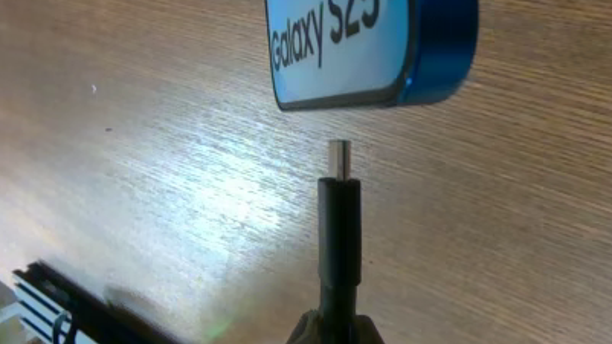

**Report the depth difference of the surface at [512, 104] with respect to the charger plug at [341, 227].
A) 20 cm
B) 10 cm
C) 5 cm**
B

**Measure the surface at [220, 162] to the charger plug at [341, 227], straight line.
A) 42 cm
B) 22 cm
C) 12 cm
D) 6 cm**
B

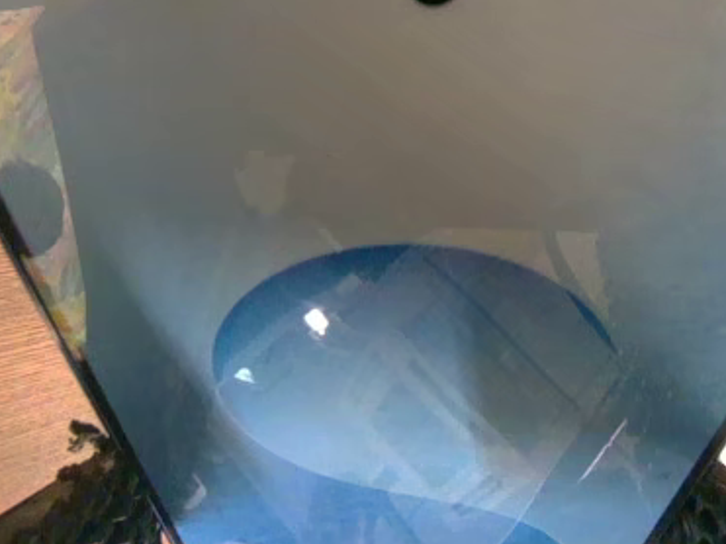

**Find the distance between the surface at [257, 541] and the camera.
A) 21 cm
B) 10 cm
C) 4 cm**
B

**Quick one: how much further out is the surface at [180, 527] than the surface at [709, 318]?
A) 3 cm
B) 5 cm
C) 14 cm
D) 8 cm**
A

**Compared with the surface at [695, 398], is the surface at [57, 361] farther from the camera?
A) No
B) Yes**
B

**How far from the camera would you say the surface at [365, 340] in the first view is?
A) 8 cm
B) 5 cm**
A

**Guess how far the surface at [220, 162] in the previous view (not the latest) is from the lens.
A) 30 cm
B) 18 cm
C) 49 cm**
A

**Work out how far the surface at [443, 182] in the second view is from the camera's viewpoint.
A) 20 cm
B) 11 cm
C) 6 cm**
C

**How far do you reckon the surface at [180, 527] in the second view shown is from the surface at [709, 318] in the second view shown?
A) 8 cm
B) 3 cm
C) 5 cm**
A

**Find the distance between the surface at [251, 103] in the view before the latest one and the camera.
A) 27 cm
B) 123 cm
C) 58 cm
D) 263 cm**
A

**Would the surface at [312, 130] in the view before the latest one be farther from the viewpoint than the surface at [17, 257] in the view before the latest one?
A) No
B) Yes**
A

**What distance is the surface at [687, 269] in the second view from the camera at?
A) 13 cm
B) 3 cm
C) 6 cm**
C

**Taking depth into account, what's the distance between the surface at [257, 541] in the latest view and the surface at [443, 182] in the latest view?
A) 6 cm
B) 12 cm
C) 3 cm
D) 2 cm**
A

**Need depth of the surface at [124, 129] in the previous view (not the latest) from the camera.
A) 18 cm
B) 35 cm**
B

